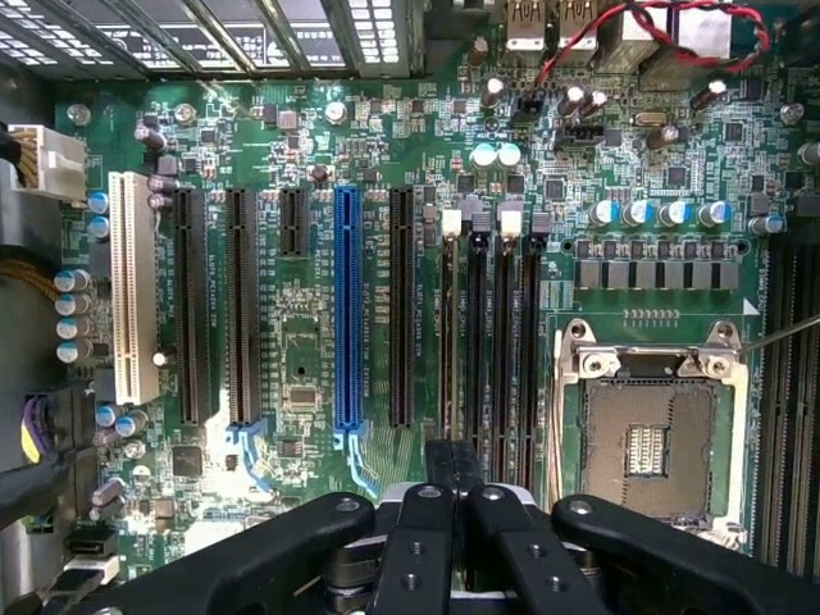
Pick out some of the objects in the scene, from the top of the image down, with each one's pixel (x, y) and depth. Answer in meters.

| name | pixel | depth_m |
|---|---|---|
| white power connector | [62, 160] | 0.177 |
| green computer motherboard | [388, 268] | 0.193 |
| white power connector | [109, 568] | 0.198 |

